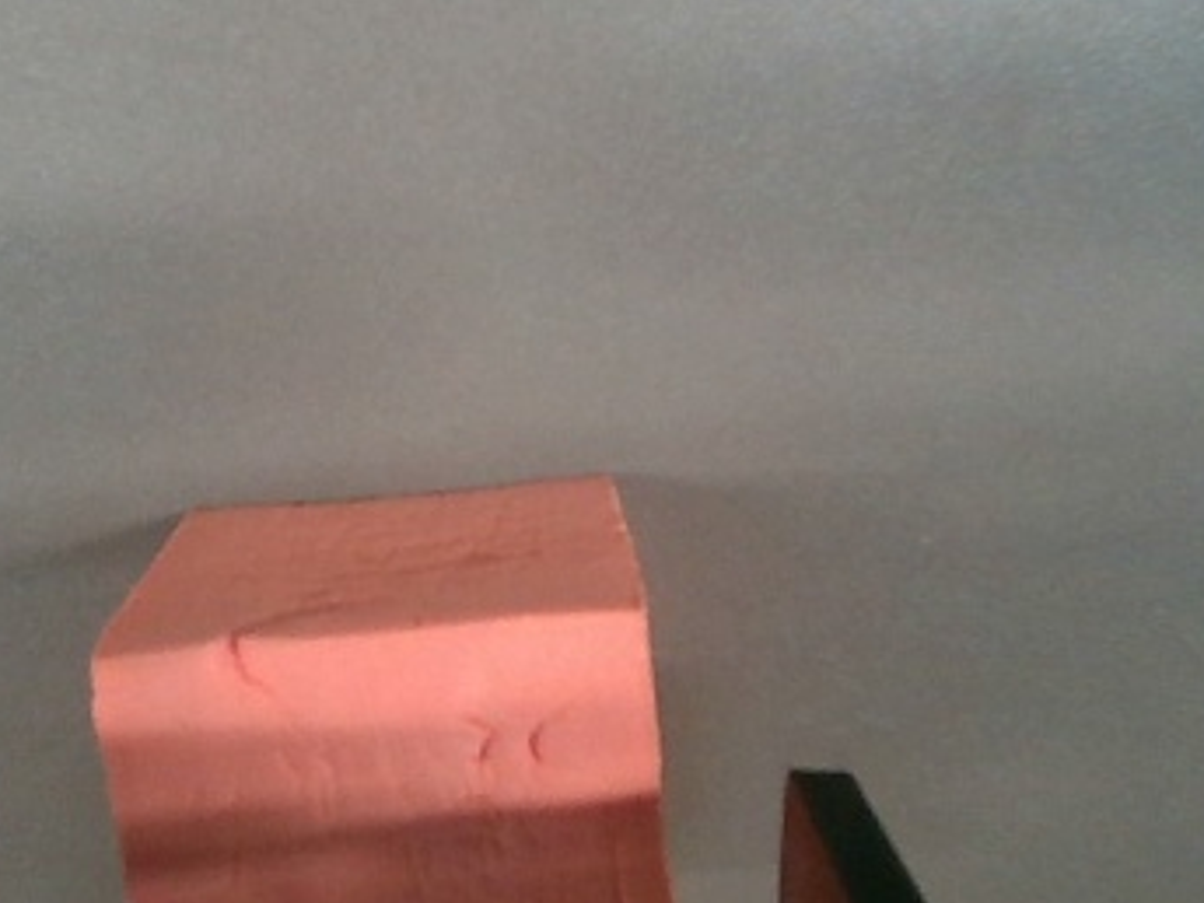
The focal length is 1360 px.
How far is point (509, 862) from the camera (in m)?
0.14
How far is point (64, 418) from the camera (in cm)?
19.4
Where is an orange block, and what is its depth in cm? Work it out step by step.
Pixel: (393, 848)
Edge pixels: (120, 844), (660, 788)
Size in the image = √((660 - 120)² + (844 - 788)²) = 543 px
Real size ≈ 5.7 cm
Depth = focal length × real size / size in the image = 1360 × 5.7 / 543 = 14.3 cm
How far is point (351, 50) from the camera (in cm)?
18.5
